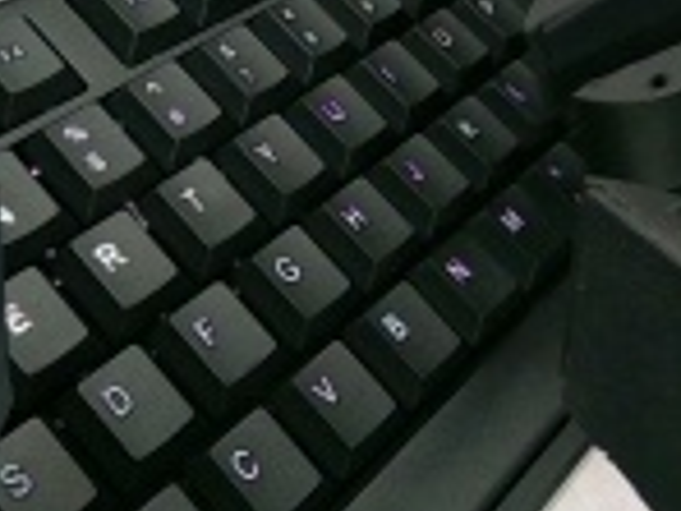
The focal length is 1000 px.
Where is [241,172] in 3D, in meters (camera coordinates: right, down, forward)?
(-0.018, -0.015, 0.176)

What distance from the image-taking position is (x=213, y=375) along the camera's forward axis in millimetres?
153

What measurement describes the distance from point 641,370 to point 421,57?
13.1 centimetres

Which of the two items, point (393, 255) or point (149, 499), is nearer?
point (149, 499)

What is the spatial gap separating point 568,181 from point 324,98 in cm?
5.4

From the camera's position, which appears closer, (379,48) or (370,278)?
(370,278)

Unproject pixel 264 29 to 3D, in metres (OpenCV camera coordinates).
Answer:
(-0.015, -0.045, 0.196)

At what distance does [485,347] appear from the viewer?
18.6cm

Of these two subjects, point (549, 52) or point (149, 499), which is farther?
point (549, 52)

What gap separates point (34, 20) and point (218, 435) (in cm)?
8.2

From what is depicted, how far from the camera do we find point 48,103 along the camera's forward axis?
16.7 cm

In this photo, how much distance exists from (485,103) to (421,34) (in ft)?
0.065

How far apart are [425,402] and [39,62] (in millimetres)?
88

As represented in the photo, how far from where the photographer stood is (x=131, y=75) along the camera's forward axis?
0.179 metres

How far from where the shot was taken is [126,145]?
166mm

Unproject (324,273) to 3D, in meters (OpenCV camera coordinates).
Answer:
(-0.003, 0.003, 0.171)

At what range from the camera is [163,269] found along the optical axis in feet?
0.519

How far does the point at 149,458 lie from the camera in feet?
0.470

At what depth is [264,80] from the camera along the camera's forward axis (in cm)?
18.7

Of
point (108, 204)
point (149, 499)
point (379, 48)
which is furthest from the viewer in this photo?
point (379, 48)

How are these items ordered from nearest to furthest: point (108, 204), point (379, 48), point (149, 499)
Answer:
point (149, 499), point (108, 204), point (379, 48)

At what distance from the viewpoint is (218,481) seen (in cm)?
14.7
